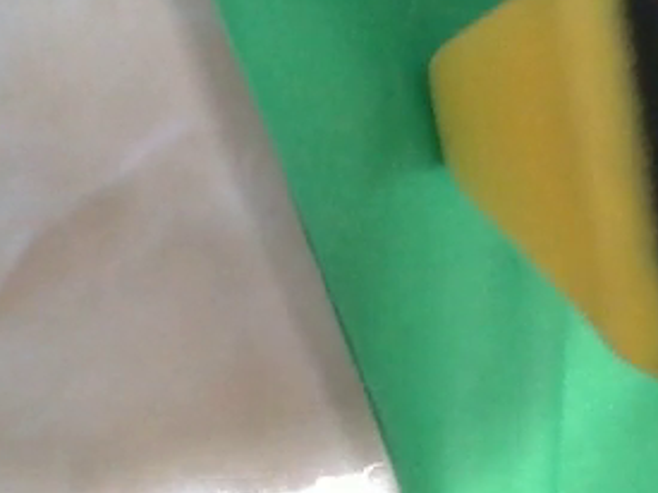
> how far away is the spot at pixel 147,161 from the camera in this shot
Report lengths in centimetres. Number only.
10.3
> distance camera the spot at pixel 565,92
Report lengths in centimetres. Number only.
7.2
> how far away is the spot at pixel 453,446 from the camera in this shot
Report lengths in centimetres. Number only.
11.7
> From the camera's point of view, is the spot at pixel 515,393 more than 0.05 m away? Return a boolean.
true
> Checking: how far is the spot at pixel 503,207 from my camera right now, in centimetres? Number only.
9.3
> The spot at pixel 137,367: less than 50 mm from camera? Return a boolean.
false
